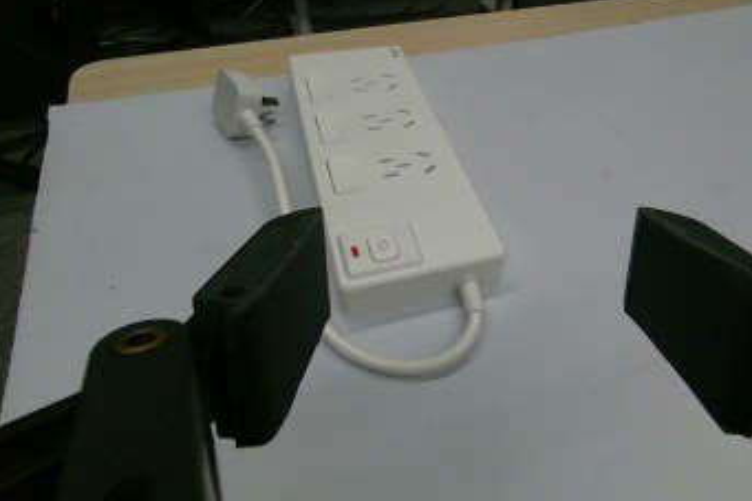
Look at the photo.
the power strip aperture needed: 8.2 cm
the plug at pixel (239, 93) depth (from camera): 29.8 cm
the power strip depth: 24.1 cm
